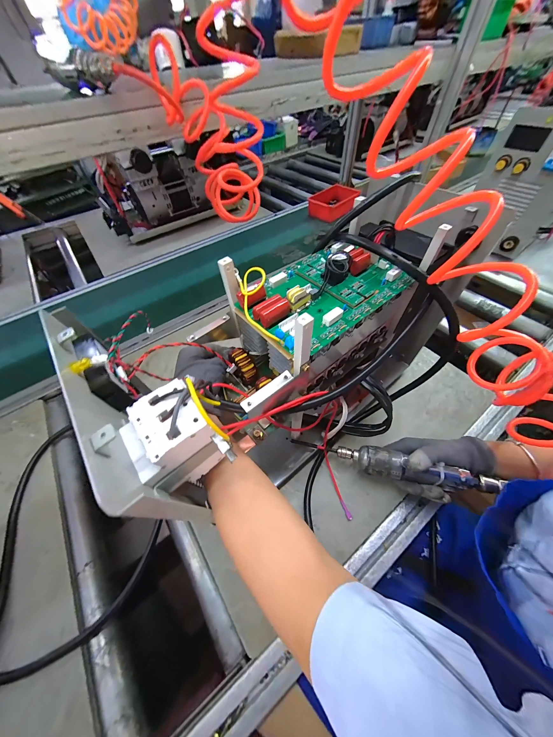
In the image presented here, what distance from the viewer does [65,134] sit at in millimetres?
337

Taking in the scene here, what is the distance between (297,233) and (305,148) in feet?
3.683

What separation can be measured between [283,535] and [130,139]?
607 mm

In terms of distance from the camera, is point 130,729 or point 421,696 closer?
point 421,696

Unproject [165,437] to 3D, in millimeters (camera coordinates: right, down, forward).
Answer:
(-78, 49, 165)

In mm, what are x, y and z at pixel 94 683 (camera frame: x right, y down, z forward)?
(-223, 388, 287)

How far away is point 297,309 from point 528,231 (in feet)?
3.119

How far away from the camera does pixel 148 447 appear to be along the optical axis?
0.162 metres

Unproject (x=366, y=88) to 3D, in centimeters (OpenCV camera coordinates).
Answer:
(8.3, -25.9, 21.6)

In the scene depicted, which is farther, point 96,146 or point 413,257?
point 96,146

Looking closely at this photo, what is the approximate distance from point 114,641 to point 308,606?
345 millimetres

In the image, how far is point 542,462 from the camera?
344mm

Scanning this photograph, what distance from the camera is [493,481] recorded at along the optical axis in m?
0.320

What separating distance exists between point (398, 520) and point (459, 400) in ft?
0.876

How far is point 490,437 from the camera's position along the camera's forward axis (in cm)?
41.8

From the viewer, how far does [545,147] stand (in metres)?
0.549

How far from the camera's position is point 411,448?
36.0cm

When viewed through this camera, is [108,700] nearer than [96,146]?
Yes

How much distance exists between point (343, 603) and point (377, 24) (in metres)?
1.204

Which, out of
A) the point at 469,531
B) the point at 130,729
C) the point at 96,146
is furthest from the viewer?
the point at 469,531

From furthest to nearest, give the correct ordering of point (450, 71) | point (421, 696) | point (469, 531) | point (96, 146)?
point (450, 71), point (469, 531), point (96, 146), point (421, 696)

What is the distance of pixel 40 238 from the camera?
3.536 ft

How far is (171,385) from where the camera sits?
0.192 metres
